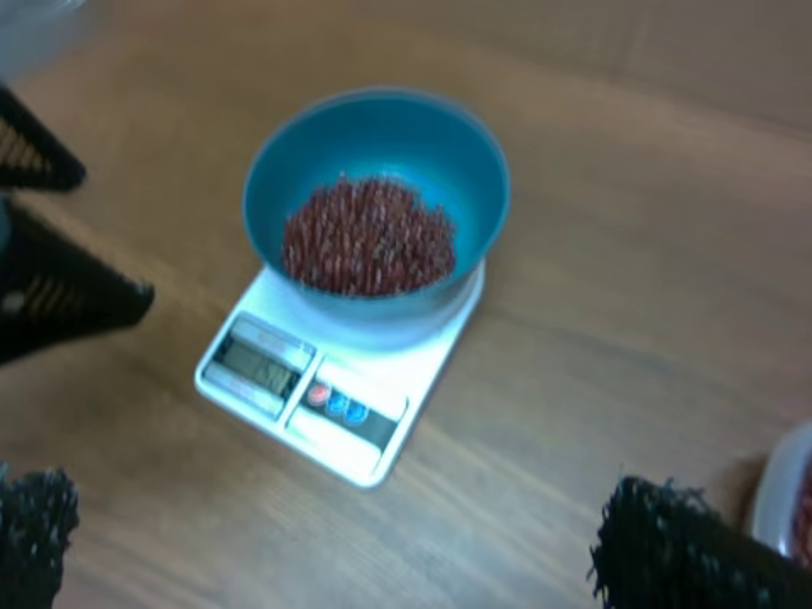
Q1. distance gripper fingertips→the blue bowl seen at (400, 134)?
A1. The blue bowl is 349 mm away.

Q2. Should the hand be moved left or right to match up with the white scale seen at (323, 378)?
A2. Easy: left.

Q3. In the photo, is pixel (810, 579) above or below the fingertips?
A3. In the photo, pixel (810, 579) is below the fingertips.

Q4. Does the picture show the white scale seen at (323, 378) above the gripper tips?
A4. Yes.

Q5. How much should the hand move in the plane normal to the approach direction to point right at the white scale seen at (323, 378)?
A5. You'd move 15 mm to the left and 133 mm down.

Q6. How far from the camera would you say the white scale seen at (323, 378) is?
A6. 378 mm, roughly.

